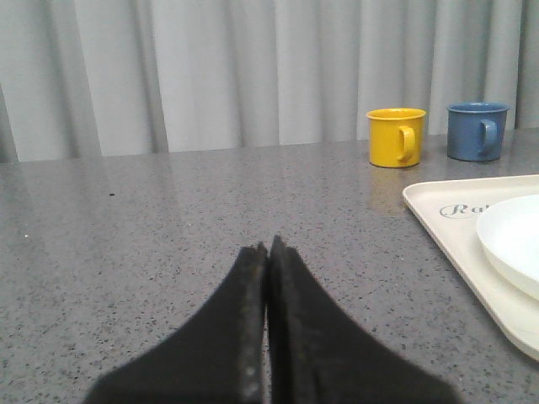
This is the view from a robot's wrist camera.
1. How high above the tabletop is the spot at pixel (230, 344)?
about 123 millimeters
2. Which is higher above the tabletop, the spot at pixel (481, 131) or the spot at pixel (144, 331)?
the spot at pixel (481, 131)
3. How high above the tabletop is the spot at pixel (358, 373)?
about 122 millimeters
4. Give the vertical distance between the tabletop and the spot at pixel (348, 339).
about 119 millimeters
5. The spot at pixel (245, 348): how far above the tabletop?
about 123 millimeters
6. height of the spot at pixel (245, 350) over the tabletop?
about 123 millimeters
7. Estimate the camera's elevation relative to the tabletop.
about 169 millimeters
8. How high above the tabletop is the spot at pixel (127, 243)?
about 0 millimeters
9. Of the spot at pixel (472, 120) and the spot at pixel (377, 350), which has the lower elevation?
the spot at pixel (472, 120)
